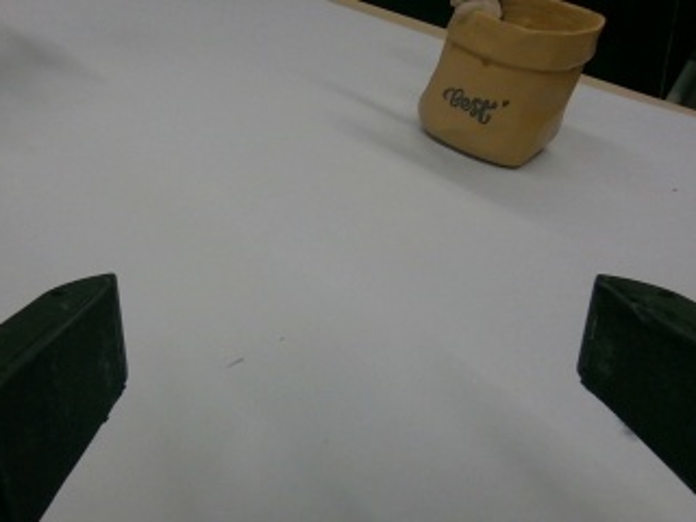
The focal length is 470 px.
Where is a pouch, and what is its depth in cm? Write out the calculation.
Location: (510, 75)
Opposite edges: (442, 54), (570, 97)
Size in pixels = sqrt((570 - 442)^2 + (97 - 54)^2) = 135 px
Physical size: about 7.3 cm
Depth = focal length * physical size / size in pixels = 470 * 7.3 / 135 = 25.4 cm
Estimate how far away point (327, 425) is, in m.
0.152
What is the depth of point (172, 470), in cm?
13.8
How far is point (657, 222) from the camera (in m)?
0.247
